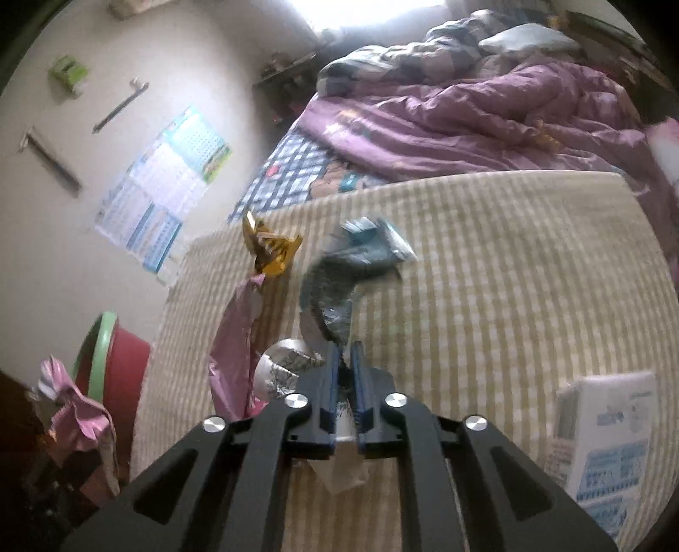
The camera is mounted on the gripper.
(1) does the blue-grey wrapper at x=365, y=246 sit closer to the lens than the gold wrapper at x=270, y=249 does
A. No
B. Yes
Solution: B
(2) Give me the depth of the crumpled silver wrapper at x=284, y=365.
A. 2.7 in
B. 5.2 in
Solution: B
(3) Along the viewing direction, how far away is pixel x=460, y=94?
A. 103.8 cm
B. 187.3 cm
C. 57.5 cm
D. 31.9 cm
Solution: C
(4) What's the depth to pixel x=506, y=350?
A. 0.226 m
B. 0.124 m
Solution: B
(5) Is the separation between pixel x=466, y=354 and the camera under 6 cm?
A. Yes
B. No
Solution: B
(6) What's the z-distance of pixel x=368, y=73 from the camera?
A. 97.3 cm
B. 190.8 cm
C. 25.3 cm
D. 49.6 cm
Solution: A
